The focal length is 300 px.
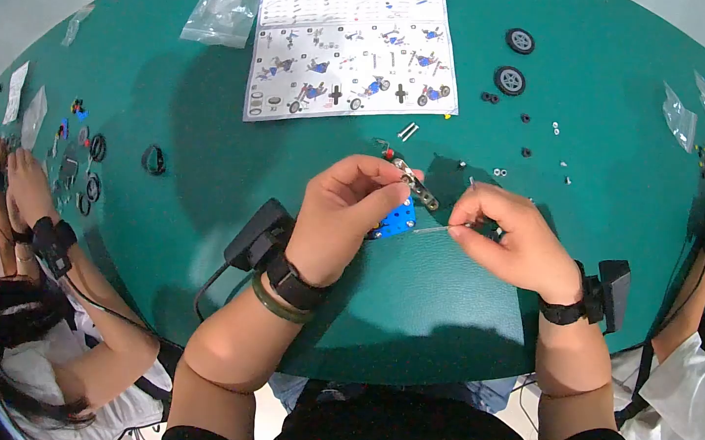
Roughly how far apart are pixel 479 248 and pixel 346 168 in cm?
12.9

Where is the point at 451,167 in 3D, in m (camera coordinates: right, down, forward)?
(0.100, -0.053, 0.293)

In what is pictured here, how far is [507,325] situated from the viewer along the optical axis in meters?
0.295

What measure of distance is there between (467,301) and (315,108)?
258mm

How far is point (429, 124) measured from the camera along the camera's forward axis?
0.294m

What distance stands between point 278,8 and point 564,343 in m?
0.488

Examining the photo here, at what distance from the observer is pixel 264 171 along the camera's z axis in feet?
0.977

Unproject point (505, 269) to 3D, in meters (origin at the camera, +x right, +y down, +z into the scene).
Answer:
(0.123, 0.043, 0.223)

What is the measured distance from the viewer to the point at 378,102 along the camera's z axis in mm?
291

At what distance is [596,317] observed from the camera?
7.81 inches

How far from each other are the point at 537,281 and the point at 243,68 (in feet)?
1.221

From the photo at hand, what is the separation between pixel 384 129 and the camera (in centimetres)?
29.6

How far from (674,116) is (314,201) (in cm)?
54.2

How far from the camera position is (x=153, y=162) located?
0.315 meters

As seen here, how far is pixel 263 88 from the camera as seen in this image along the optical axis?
0.299 m

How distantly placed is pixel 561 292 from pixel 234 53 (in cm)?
42.9

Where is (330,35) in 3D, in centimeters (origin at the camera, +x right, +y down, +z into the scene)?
(-3.2, -20.8, 29.9)

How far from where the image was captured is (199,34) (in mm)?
301
